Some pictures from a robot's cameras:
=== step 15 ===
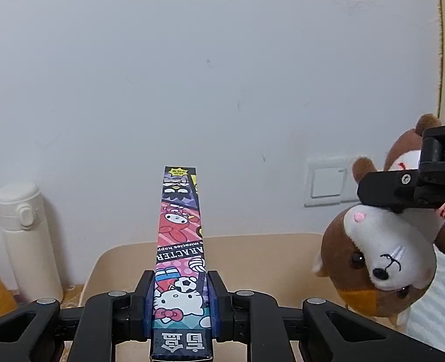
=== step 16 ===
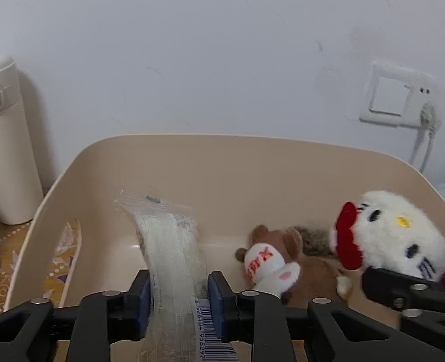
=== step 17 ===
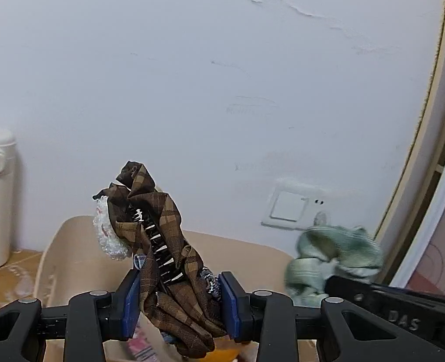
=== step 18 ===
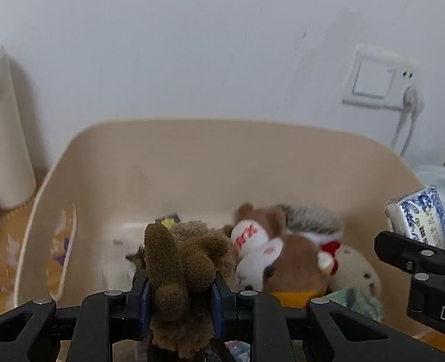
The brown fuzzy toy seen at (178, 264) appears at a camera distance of 12.7 cm.
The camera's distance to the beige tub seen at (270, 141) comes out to 29.7 cm.
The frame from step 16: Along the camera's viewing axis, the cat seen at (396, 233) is 15.1 cm out.
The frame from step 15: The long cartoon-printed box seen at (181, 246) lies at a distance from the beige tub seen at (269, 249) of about 28.4 cm.
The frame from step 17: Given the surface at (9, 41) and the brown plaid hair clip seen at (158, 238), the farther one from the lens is the surface at (9, 41).
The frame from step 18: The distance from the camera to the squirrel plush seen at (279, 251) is 24.0 cm.
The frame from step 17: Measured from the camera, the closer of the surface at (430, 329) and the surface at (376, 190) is the surface at (430, 329).
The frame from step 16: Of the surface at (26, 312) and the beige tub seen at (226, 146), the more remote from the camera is the beige tub seen at (226, 146).
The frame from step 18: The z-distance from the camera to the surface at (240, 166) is 30.8 cm.
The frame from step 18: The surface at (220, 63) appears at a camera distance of 36.3 cm.
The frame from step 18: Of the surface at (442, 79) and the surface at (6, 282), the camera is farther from the surface at (442, 79).
